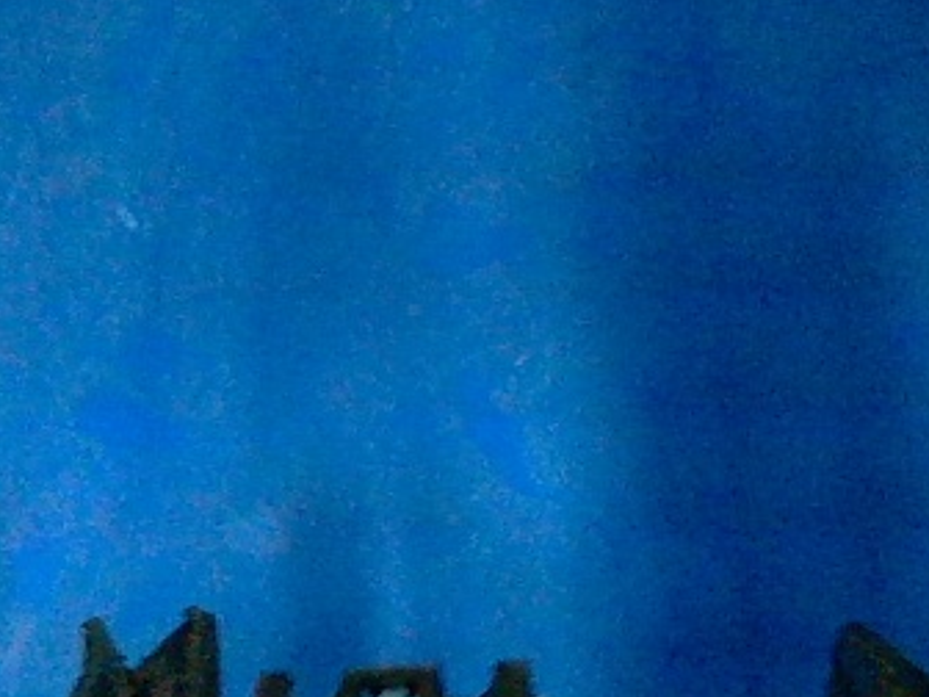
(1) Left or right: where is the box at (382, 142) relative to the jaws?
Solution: left
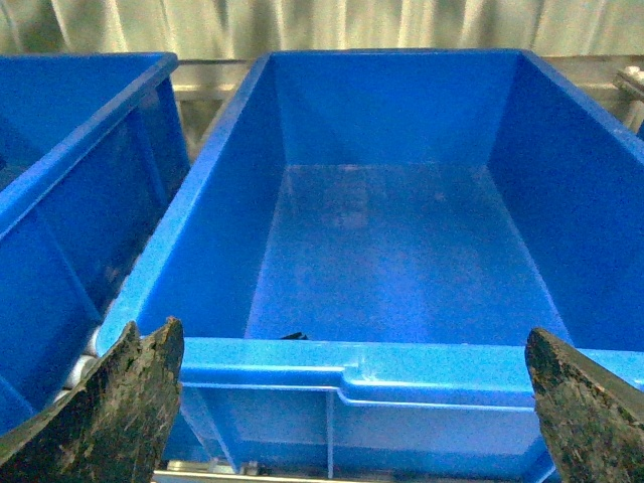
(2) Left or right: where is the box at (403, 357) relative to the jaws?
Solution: right
